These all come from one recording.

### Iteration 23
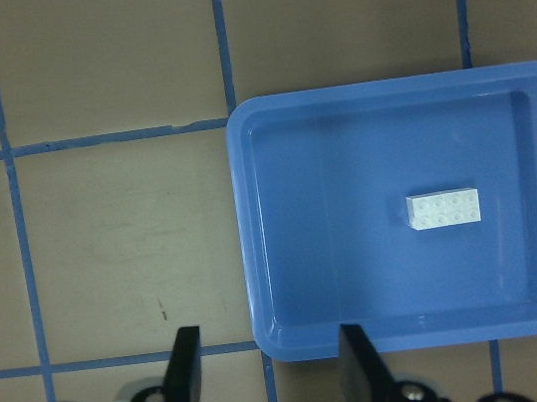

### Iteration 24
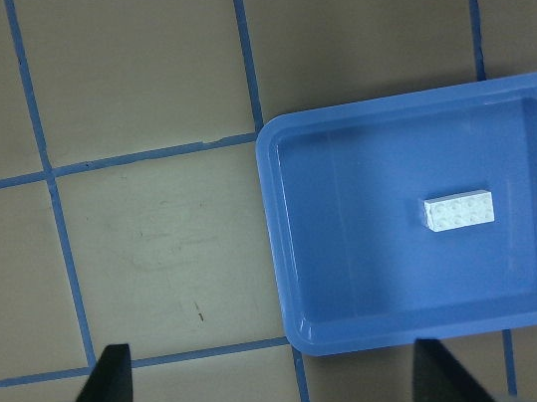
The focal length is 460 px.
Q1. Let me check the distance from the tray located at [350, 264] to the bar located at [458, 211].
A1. Going straight from the tray located at [350, 264] to the bar located at [458, 211] covers 0.127 m.

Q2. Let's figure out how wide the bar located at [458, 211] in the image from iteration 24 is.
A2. The real width of the bar located at [458, 211] in the image from iteration 24 is roughly 0.035 m.

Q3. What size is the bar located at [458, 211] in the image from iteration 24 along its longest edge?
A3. The longest visible dimension of the bar located at [458, 211] in the image from iteration 24 is 0.071 m.

